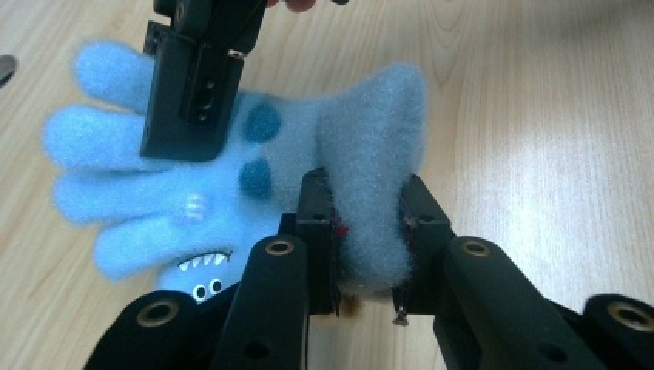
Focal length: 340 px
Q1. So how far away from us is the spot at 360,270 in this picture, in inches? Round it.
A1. around 3 in

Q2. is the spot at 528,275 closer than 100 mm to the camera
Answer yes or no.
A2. no

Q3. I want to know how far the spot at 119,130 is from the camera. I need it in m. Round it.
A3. around 0.11 m

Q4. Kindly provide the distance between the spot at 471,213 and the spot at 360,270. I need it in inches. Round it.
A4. around 4 in

